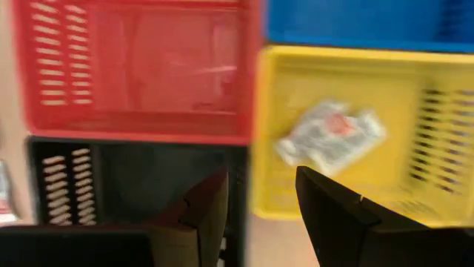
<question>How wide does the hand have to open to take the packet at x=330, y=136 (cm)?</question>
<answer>8 cm</answer>
